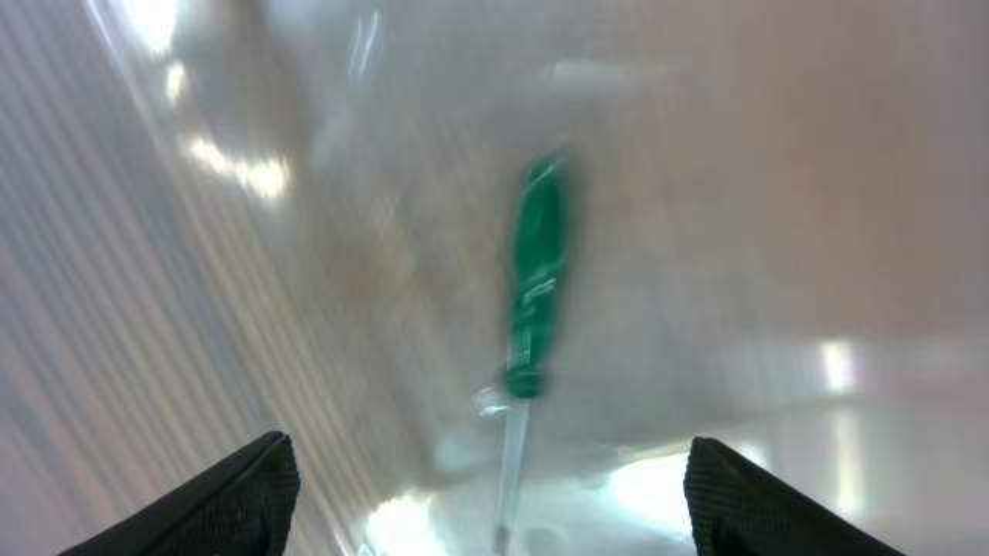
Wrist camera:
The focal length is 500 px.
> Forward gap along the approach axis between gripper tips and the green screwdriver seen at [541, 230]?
8.9 centimetres.
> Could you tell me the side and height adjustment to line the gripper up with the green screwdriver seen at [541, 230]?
Right: 1.7 centimetres / up: 1.5 centimetres.
